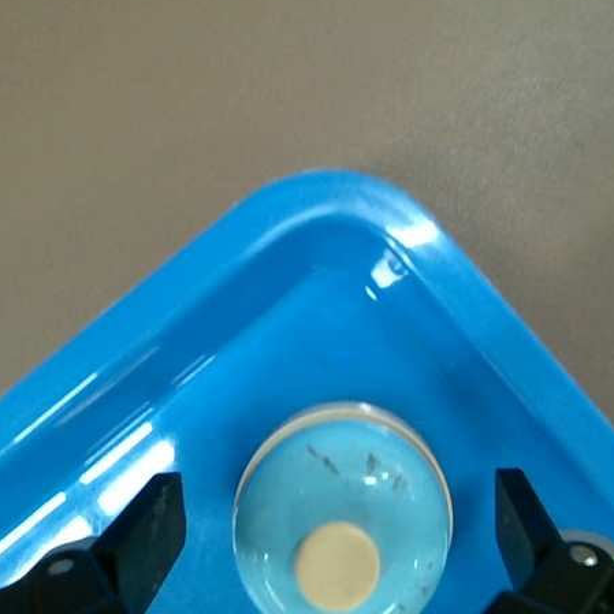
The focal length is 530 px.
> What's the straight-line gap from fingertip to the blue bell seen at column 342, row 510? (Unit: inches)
Looks like 1.2 in.
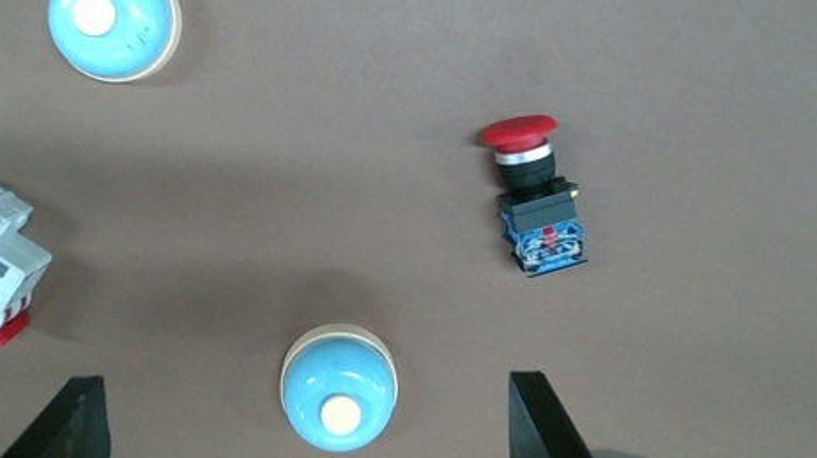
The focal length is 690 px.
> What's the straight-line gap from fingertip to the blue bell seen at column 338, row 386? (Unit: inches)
Looks like 7.5 in.
